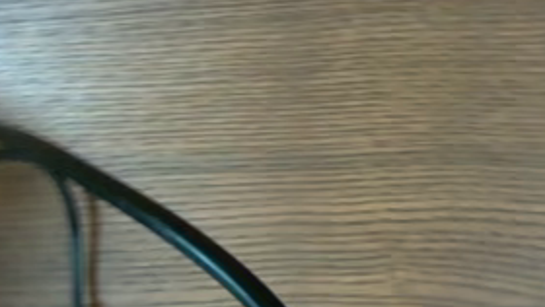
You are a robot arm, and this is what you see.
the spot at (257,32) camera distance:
0.21 meters
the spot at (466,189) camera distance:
0.21 meters
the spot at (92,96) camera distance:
0.22 meters
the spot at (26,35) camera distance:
0.22 meters
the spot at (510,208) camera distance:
0.20 meters
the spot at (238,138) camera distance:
0.21 meters
